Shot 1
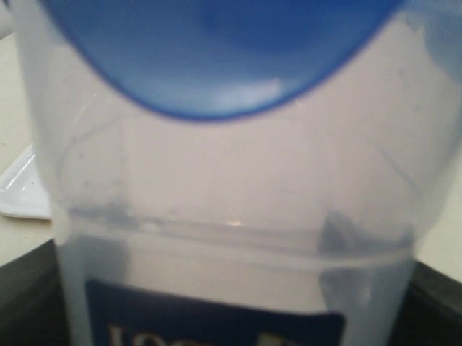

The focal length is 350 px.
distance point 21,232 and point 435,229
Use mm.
Best guess: 278 millimetres.

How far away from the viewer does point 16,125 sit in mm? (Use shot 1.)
Roughly 365 millimetres.

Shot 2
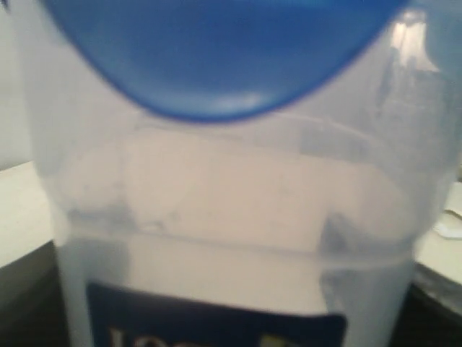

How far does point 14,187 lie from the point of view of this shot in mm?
It's 479 millimetres away.

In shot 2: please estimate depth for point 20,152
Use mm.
548 millimetres, roughly.

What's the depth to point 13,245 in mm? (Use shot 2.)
Roughly 353 millimetres from the viewpoint.

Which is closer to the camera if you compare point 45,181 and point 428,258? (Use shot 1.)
Point 428,258 is in front.

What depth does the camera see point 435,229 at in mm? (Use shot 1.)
It's 231 millimetres away.

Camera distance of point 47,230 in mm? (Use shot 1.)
I'd say 251 millimetres.

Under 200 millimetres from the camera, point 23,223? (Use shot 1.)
no

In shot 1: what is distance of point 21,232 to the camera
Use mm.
250 millimetres.

